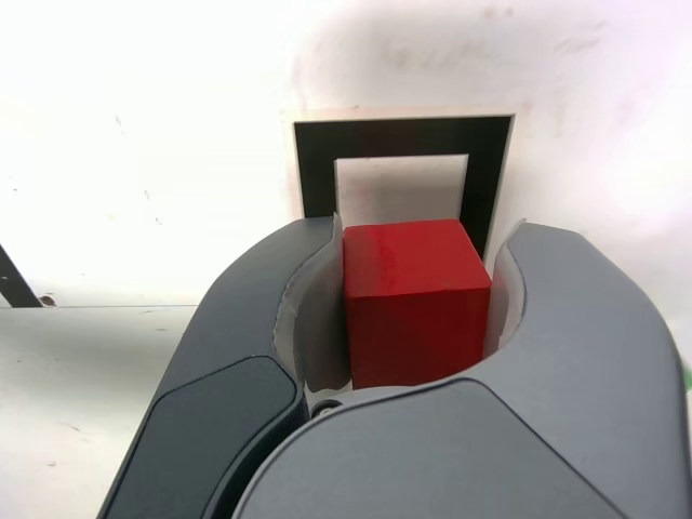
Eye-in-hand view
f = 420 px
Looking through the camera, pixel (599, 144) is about 19.2 cm away.
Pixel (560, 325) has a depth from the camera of 7.1 cm.
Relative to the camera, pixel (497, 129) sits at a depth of 18.9 cm.
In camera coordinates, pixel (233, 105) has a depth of 18.4 cm.
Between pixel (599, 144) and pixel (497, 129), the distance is 4.9 cm.
